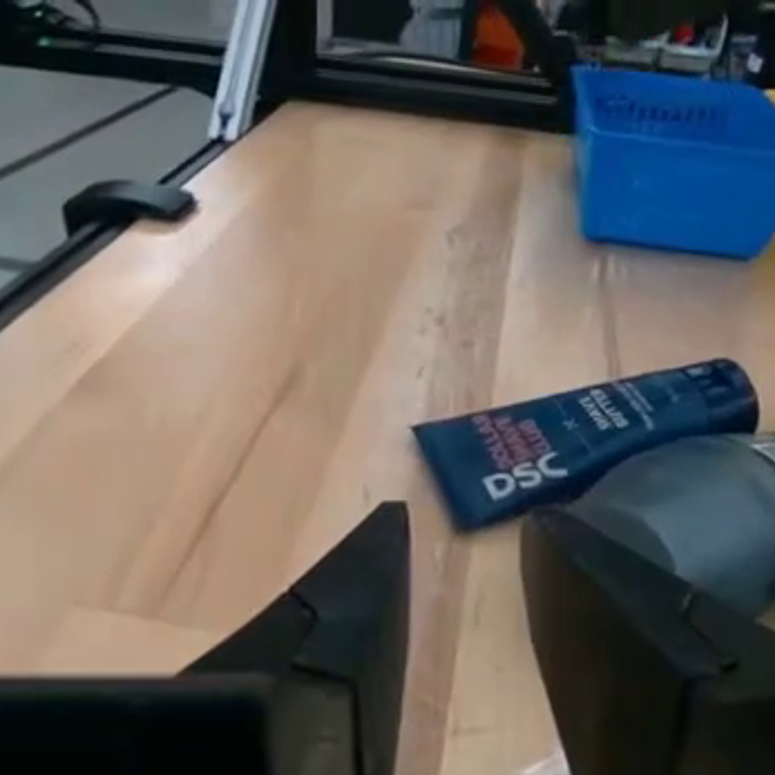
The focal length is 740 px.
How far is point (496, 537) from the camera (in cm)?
20.4
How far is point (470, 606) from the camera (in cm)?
18.5
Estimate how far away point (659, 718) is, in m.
0.064
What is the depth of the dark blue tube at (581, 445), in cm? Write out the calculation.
Actual size ≈ 10.4 cm
Endpoints: (434, 479), (755, 407)
Apparent size = sqrt((755 - 434)^2 + (479 - 407)^2) = 329 px
Depth = focal length * actual size / apparent size = 740 * 10.4 / 329 = 23.4 cm
